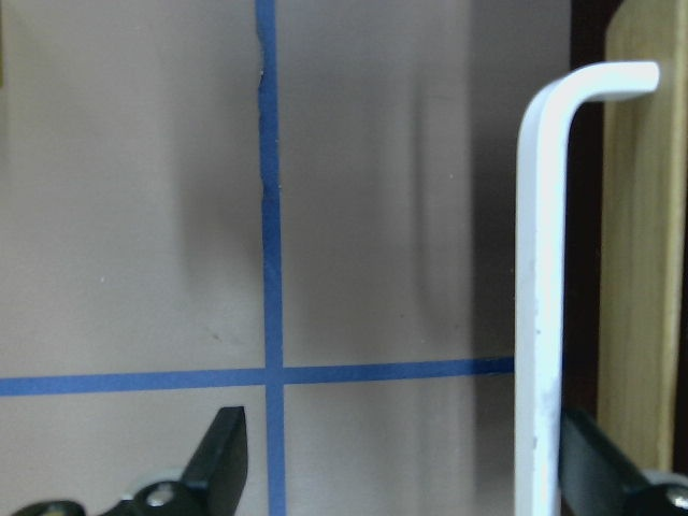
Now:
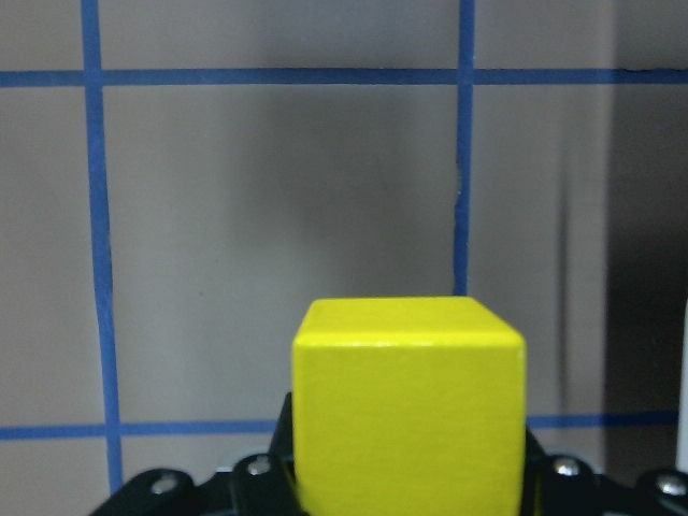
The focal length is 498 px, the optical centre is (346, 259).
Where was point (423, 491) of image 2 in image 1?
out of view
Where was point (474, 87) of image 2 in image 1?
out of view
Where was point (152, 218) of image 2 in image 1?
out of view
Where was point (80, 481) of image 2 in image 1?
out of view
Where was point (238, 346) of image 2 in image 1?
out of view
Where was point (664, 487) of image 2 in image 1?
on the gripper
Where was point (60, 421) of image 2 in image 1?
out of view
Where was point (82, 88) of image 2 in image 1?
out of view
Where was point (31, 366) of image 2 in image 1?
out of view
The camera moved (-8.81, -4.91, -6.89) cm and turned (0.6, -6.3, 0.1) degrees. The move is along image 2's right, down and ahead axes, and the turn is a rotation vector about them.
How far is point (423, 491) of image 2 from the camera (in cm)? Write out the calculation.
In image 1: out of view, so can't triangulate
Depth by eye: about 11.1 cm
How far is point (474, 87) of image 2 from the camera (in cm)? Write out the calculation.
In image 1: out of view, so can't triangulate
Depth by eye: about 32.9 cm
